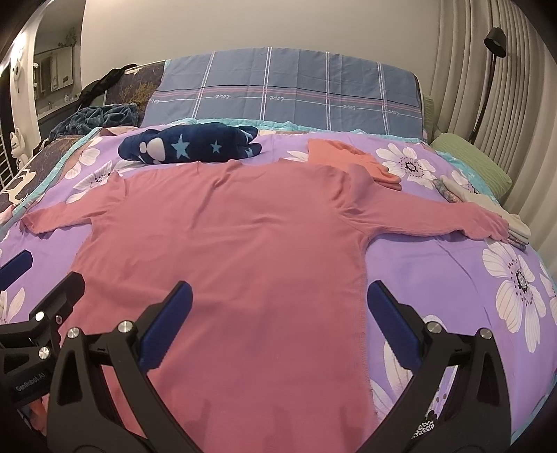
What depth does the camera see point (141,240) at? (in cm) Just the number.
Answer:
24.2
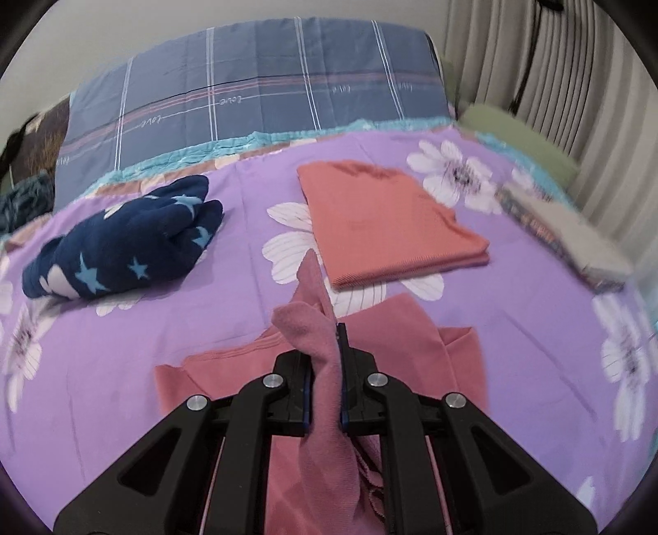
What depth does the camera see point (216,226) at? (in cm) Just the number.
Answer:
32.9
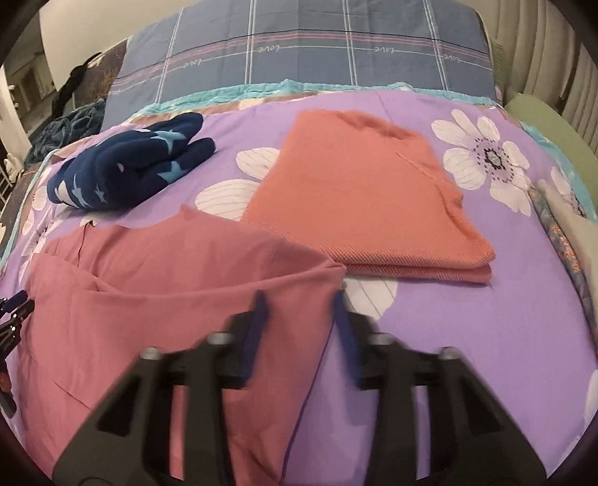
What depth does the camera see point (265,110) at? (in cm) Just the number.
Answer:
43.9
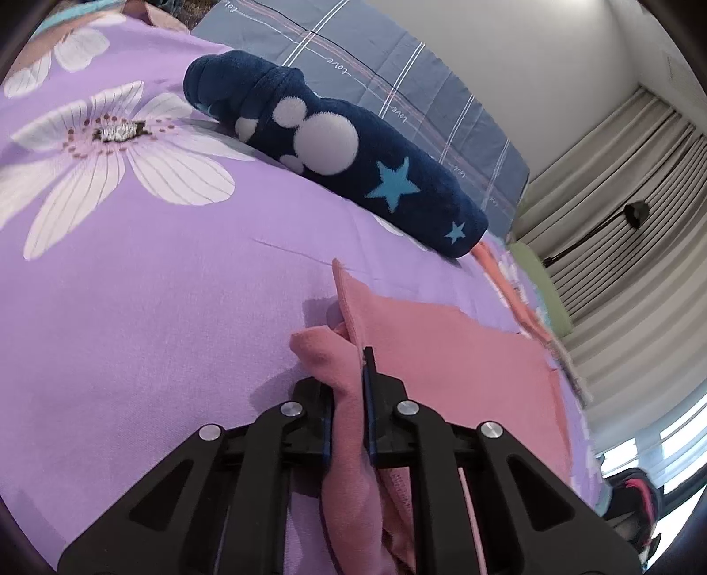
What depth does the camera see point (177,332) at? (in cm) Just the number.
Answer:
8.5
